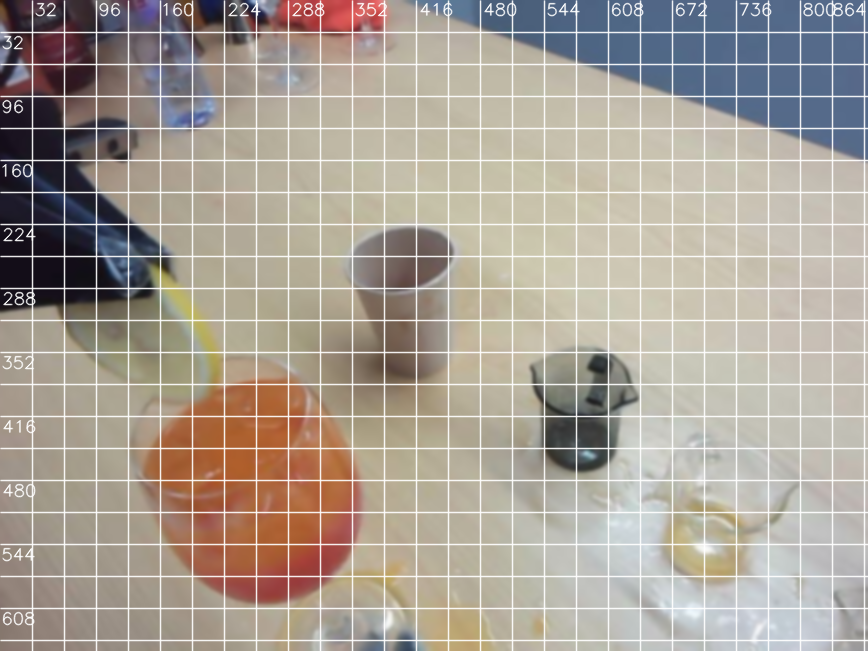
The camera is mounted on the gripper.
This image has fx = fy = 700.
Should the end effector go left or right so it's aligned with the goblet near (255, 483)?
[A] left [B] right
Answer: A
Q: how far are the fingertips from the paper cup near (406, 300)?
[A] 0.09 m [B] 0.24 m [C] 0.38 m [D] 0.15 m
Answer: C
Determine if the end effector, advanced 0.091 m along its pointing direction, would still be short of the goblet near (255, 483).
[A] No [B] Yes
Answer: B
